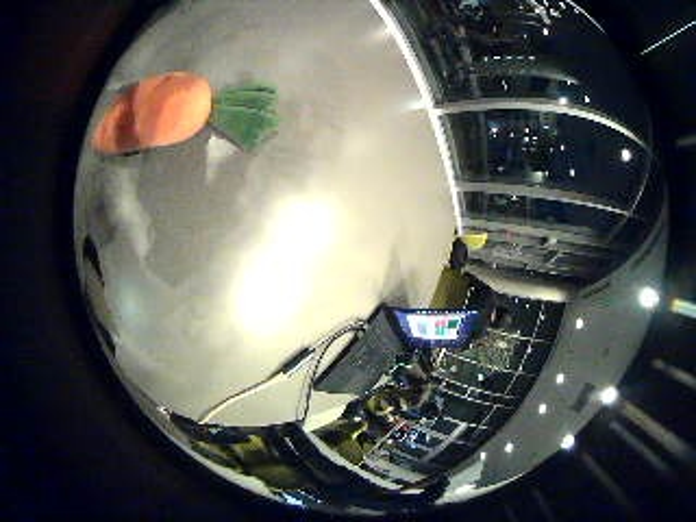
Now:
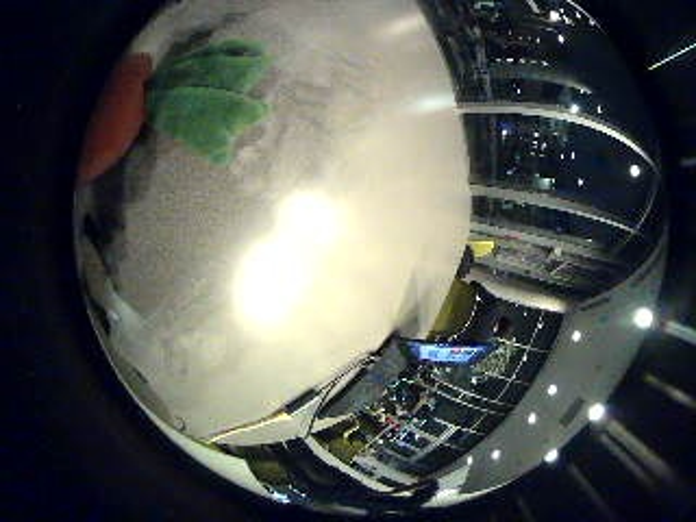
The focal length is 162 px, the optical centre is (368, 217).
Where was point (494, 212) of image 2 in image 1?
[486, 206]
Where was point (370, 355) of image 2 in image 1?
[359, 321]
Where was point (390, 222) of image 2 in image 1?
[366, 199]
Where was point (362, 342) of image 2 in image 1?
[350, 305]
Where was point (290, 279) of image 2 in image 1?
[291, 229]
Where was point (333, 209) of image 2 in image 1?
[321, 183]
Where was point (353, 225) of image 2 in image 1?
[336, 196]
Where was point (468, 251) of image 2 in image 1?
[459, 243]
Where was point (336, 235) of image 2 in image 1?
[323, 202]
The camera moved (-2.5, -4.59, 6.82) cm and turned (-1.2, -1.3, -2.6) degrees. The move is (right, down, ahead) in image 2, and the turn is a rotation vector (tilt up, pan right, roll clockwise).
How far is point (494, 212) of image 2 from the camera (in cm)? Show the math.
Match in image 1: (486, 206)
Lens distortion: too large to triangulate
Depth by eye ≈ 261.6 cm
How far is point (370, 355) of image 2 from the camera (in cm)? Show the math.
Match in image 1: (359, 321)
Lens distortion: too large to triangulate
Depth by eye ≈ 25.9 cm
